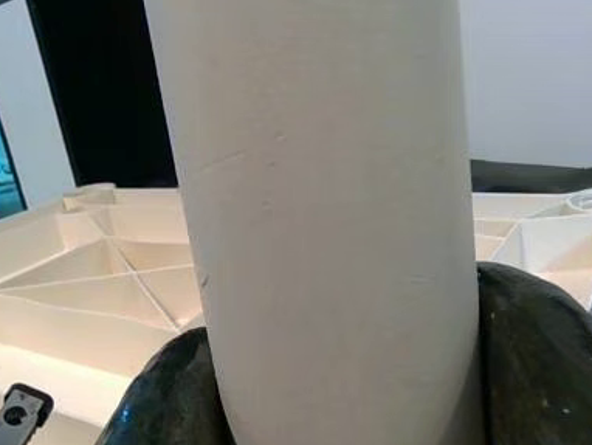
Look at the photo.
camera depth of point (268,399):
0.070 m.
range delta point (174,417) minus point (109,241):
-0.420 m.
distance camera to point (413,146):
0.068 m.
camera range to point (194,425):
0.070 m.
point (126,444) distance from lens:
0.065 m.
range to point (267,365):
0.070 m.
